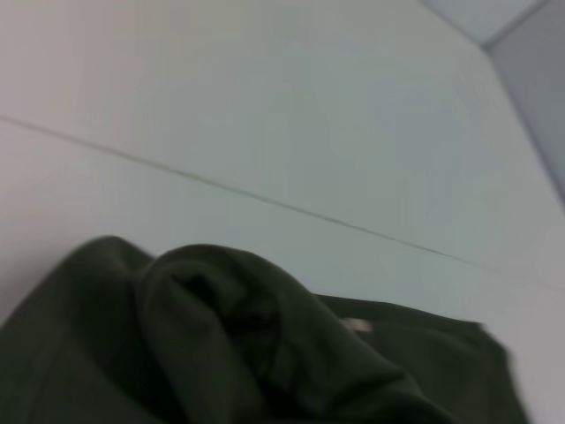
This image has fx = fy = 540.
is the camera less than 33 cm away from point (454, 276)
Nope
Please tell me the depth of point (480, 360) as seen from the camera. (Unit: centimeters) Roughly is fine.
Point (480, 360) is at a depth of 49 cm.
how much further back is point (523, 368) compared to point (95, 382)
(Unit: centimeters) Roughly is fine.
With point (95, 382) set to zero depth, point (523, 368) sits at 27 cm.
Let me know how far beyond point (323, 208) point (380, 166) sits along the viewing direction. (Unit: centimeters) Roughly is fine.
Behind point (323, 208), at a greater camera distance, sits point (380, 166), by 11 cm.
